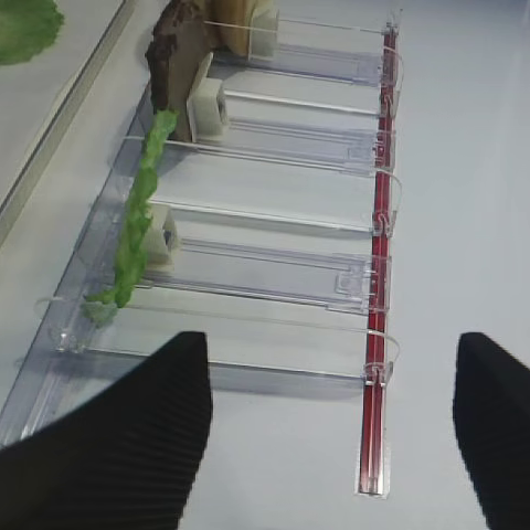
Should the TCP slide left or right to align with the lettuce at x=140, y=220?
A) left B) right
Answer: A) left
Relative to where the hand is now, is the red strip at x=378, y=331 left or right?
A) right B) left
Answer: A) right
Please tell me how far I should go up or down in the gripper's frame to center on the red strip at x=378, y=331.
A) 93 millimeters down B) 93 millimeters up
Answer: A) 93 millimeters down
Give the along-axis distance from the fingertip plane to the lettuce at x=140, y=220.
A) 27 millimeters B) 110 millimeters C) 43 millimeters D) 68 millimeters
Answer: B) 110 millimeters
